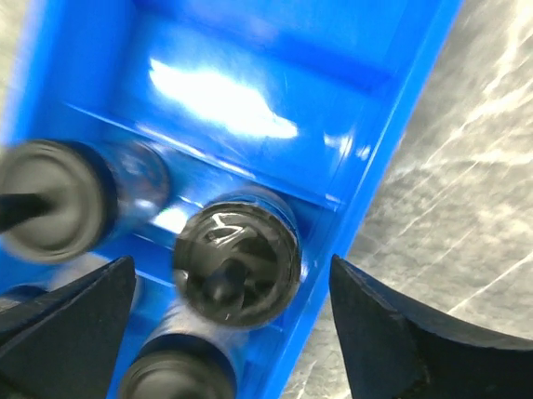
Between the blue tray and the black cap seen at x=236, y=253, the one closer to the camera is the black cap.
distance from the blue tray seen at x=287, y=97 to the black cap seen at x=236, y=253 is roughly 14.4 centimeters
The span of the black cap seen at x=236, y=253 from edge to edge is 5.9 centimeters.
